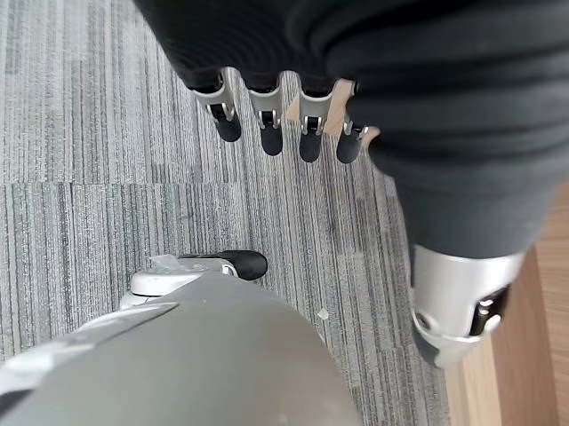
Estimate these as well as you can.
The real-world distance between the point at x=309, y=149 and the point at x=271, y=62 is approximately 0.11 m.
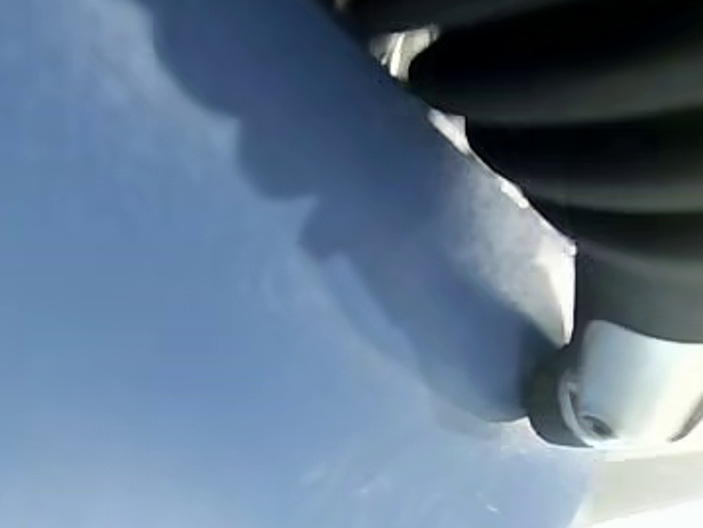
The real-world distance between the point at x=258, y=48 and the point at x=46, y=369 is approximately 0.05 m.
